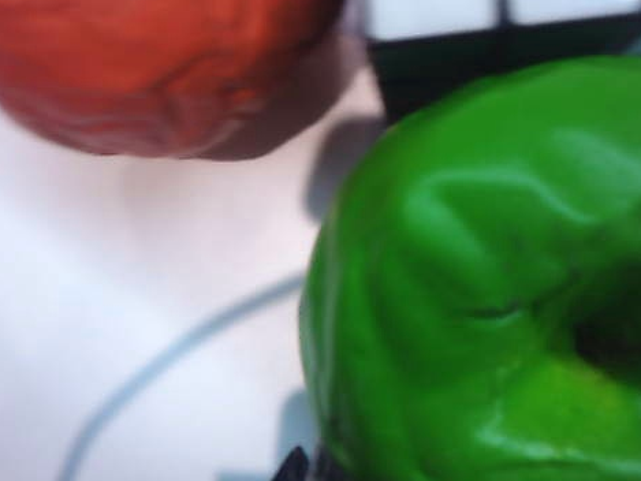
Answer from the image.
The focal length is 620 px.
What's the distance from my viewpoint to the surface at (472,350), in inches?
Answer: 2.8 inches or so.
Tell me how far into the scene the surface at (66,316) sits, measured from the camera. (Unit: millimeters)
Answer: It's 149 millimeters away.
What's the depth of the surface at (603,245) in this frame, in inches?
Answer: I'd estimate 2.6 inches.
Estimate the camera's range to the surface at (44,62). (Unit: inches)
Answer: It's 3.3 inches away.
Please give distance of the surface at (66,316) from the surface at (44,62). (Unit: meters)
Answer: About 0.080 meters apart.
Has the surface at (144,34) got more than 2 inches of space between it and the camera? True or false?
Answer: true
